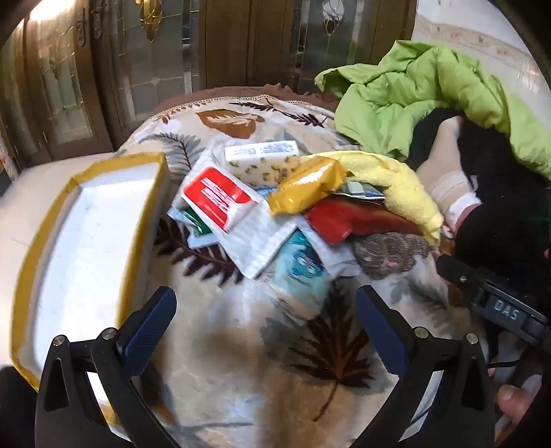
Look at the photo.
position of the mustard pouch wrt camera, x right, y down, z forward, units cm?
3.6, -3.3, 18.1
